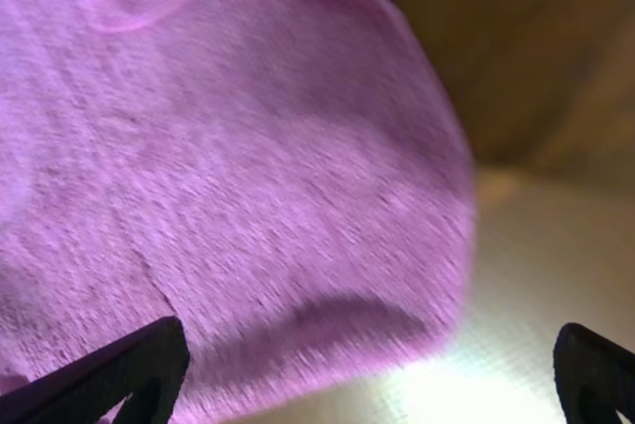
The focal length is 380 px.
Is the gripper going to be short of the pink-purple cloth at (233,166) even after moving 4 centimetres in the direction it points?
Yes.
Check: the pink-purple cloth at (233,166) lies to the left of the end effector?
Yes.
In the wrist camera image, does the gripper need to move up or down to point straight at the pink-purple cloth at (233,166)?
Up.
